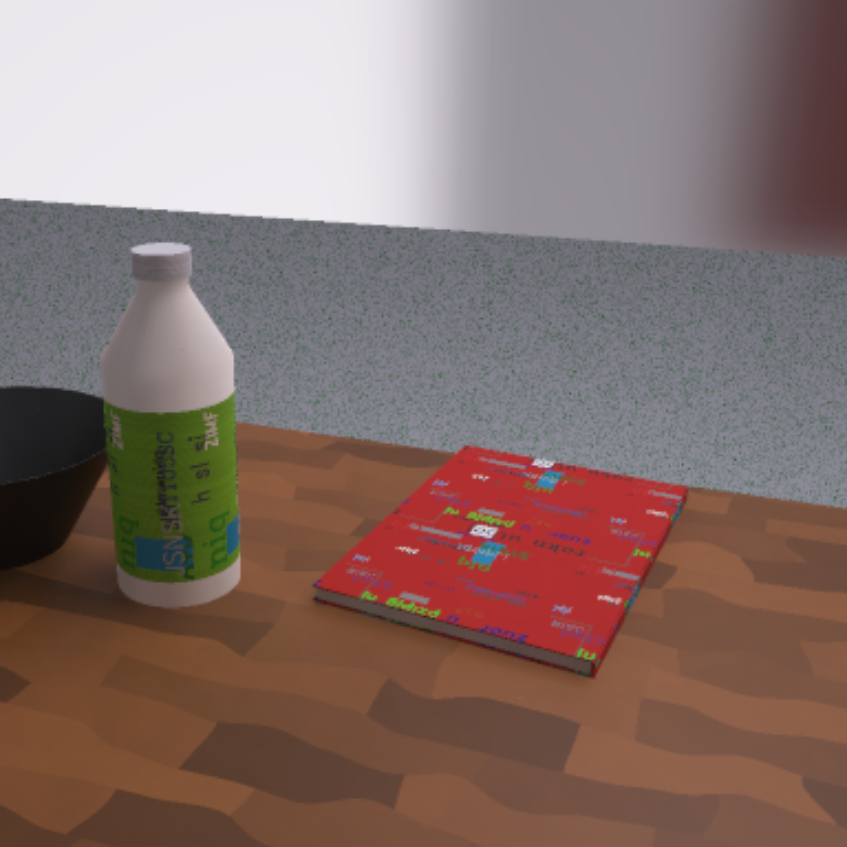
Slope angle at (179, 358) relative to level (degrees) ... 60
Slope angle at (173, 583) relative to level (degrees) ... 89
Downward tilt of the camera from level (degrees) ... 21
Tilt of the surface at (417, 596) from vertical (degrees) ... 90
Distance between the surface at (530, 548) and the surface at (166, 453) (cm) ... 22
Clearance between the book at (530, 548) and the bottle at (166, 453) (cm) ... 5
